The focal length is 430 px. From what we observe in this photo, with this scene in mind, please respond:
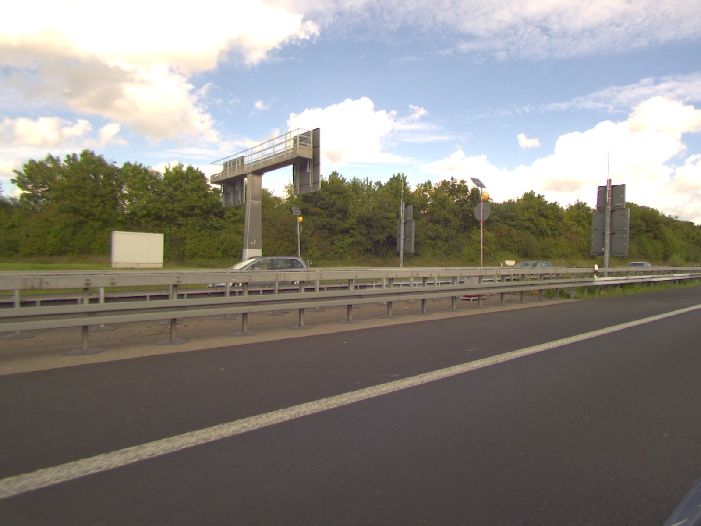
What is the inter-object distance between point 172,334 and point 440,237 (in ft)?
176

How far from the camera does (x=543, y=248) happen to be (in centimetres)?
6869

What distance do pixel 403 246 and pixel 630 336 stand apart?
27.3 metres

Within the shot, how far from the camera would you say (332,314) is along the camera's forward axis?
11.3m

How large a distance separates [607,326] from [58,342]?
10.9 m

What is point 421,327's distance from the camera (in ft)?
30.9

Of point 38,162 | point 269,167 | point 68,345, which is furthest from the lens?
point 38,162

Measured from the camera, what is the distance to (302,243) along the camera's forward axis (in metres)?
51.5

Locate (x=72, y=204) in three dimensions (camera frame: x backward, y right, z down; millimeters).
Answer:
(-43426, -26997, -5506)

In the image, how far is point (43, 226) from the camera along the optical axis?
42776 millimetres

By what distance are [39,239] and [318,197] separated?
1116 inches

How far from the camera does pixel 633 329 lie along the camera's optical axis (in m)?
9.08

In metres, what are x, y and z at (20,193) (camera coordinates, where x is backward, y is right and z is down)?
(-46.54, -34.15, -6.93)

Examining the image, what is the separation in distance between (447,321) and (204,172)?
44913mm

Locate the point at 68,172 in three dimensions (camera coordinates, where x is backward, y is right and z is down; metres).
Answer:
(-44.69, -28.19, -8.77)

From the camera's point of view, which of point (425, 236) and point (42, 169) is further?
point (425, 236)

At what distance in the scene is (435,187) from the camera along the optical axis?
65.7 meters

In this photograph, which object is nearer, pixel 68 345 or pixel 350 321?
pixel 68 345

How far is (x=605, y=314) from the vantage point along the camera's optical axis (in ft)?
37.4

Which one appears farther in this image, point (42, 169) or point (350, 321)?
point (42, 169)

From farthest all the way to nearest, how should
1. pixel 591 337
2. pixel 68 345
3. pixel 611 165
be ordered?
pixel 611 165
pixel 591 337
pixel 68 345

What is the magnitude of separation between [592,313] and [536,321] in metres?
2.84

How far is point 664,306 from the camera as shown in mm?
13730
